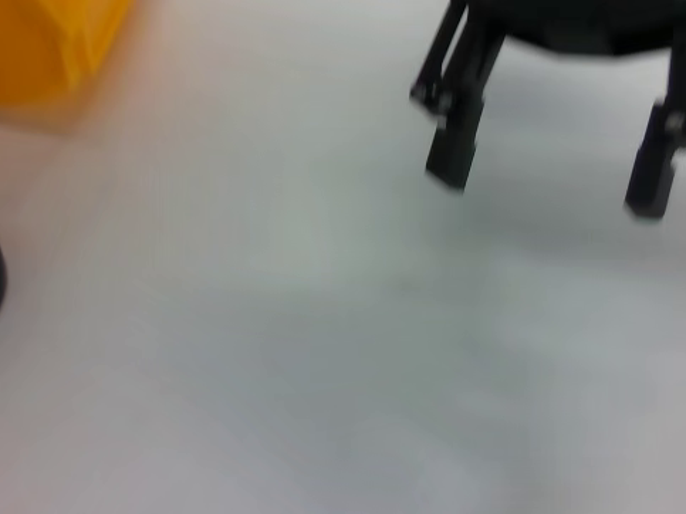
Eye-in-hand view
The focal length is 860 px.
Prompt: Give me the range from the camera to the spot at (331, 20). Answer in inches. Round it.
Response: 18

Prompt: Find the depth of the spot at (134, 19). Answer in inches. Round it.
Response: 17

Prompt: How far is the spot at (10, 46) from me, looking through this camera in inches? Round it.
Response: 13

